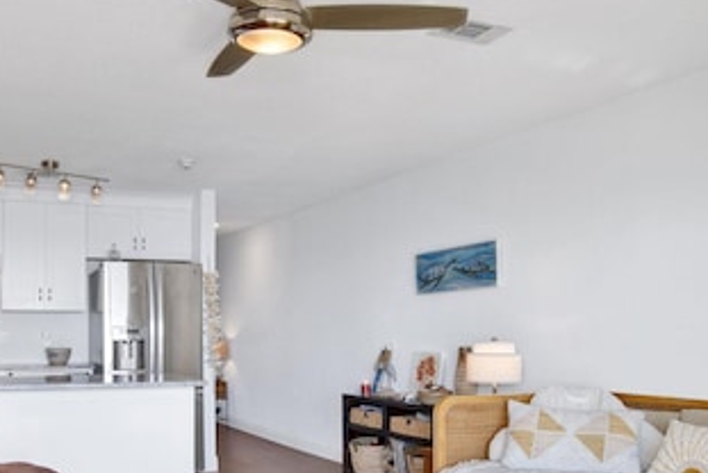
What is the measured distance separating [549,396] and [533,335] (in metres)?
0.83

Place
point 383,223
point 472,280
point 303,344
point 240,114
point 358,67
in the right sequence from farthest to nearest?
point 303,344
point 383,223
point 472,280
point 240,114
point 358,67

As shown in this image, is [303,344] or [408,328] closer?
[408,328]

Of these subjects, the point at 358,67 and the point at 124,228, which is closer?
the point at 358,67

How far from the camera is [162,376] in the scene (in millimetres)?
6548

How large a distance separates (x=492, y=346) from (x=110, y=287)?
11.4 ft

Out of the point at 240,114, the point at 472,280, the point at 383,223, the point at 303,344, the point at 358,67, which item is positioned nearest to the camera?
the point at 358,67

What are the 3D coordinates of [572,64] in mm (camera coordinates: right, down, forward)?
(1019, -796, 3988)

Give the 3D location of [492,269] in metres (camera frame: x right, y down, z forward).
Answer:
(0.91, 0.23, 5.37)

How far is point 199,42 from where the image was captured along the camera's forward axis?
11.5 ft

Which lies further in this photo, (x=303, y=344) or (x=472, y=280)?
(x=303, y=344)

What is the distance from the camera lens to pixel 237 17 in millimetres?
2535

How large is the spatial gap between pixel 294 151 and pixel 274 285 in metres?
3.26

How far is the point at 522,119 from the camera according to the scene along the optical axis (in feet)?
16.2

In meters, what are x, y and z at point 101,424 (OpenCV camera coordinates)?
(-1.48, 1.09, 4.40)

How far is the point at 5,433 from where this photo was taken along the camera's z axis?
416 cm

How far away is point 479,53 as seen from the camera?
3.79m

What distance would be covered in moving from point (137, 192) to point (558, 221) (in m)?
3.73

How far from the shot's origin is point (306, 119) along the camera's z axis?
4.78 m

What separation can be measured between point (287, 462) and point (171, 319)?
1.68 m

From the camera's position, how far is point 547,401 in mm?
4206

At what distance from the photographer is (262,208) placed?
792cm

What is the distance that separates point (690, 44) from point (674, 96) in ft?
1.80
